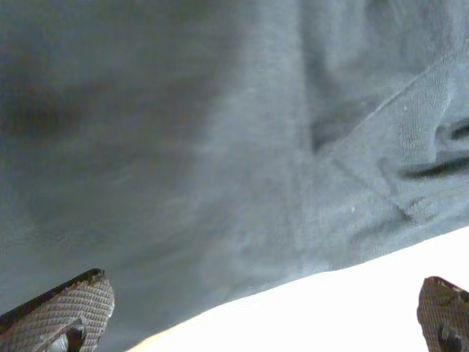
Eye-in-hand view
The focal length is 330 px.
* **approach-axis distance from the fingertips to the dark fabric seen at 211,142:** 9 cm
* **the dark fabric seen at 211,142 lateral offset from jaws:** Left: 3 cm
